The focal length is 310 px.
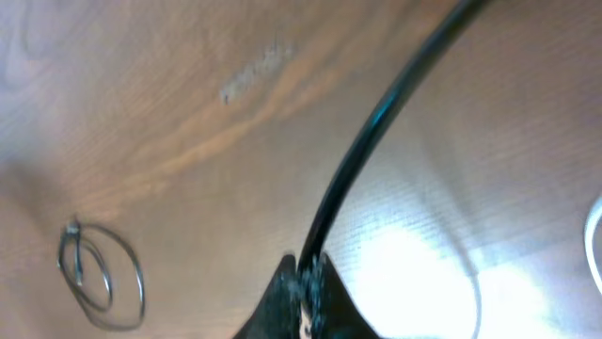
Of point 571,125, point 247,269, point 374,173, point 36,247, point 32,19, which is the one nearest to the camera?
point 571,125

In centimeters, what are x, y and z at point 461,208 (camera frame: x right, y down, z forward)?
(11.3, 2.8, 21.0)

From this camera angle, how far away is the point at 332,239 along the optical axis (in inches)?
10.27

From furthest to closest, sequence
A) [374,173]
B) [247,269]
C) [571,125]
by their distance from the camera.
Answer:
[247,269]
[374,173]
[571,125]

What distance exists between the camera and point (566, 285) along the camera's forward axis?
7.62 inches

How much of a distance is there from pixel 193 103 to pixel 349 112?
155 mm

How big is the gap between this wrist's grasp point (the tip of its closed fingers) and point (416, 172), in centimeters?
15.3

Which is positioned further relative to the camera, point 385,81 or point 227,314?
point 227,314

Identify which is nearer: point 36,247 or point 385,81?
point 385,81

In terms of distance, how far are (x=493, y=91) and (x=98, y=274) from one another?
1.739ft

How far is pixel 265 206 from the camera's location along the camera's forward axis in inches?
11.18

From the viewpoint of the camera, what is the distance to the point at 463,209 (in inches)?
8.27

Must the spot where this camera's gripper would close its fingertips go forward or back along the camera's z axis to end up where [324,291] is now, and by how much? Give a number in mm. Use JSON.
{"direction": "back", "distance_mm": 25}

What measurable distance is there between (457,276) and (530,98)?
12.9cm

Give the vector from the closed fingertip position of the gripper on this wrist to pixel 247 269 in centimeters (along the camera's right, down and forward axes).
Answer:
(-5.1, 6.9, 21.8)

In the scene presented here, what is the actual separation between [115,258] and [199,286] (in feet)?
0.50

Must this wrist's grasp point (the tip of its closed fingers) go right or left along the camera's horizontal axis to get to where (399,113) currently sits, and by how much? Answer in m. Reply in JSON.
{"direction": "right", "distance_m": 0.070}

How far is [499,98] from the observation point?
187 mm

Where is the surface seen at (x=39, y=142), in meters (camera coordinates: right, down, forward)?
(-0.372, -0.037, 0.434)

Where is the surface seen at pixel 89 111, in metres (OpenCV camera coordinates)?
(-0.252, -0.068, 0.367)

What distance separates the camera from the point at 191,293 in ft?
1.19

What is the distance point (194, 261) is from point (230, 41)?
238 mm

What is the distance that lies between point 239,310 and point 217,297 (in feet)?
0.10

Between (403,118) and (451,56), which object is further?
(403,118)

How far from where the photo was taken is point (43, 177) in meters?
0.45

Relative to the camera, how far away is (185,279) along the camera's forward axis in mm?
360

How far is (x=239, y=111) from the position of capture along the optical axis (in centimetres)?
27.2
